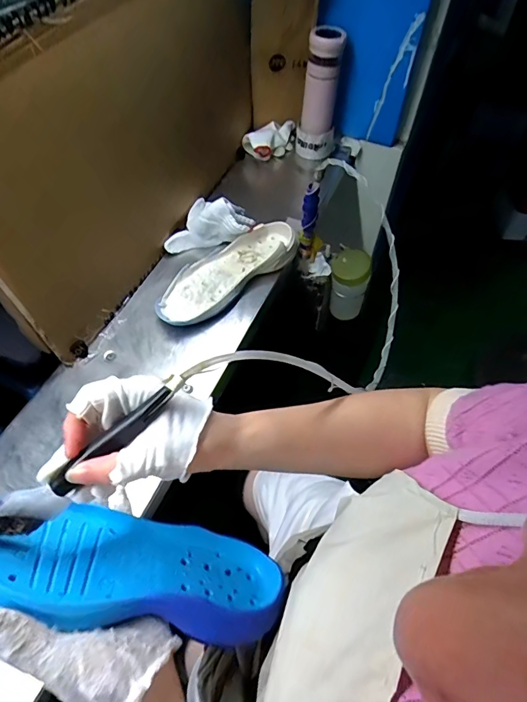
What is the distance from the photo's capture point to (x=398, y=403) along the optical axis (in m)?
0.386

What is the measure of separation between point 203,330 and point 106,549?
0.418 m

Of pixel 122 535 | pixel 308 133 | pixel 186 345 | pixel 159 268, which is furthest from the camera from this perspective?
pixel 308 133

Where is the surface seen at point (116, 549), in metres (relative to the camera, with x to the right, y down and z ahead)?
(-0.116, 0.156, 0.338)

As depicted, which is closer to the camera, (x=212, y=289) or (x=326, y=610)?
(x=326, y=610)

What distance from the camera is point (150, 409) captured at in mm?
296

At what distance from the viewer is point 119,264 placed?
2.372 feet

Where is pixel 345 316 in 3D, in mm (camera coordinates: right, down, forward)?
(175, -73, 917)

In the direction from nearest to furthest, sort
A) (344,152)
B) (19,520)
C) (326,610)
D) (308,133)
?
1. (326,610)
2. (19,520)
3. (308,133)
4. (344,152)

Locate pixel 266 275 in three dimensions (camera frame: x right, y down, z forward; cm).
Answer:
(0.5, -13.6, 77.3)

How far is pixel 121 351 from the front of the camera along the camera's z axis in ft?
2.250

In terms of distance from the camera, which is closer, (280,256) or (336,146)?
(280,256)

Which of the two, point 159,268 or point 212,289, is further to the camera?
point 159,268

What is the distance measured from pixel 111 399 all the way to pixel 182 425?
0.167ft

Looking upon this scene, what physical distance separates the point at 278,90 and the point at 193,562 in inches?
37.13

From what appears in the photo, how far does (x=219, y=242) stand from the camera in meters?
0.810

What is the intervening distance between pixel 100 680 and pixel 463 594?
0.271m

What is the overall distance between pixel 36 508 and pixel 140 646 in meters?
0.115

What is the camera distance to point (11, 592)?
267 mm

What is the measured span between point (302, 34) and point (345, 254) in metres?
0.420

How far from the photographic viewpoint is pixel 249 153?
974mm

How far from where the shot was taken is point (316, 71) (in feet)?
2.803

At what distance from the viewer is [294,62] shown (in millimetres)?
872
